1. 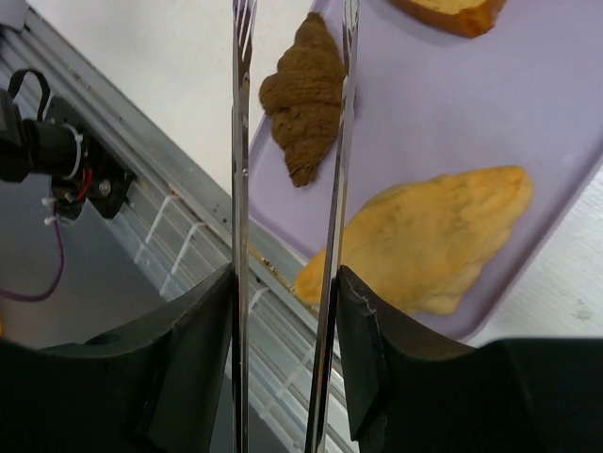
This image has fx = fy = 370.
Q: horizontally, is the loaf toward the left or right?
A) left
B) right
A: B
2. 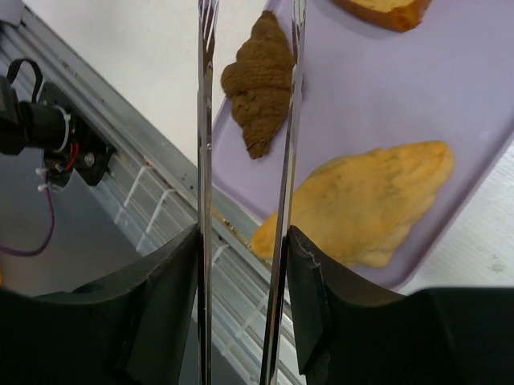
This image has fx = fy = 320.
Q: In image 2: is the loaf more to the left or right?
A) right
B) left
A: A
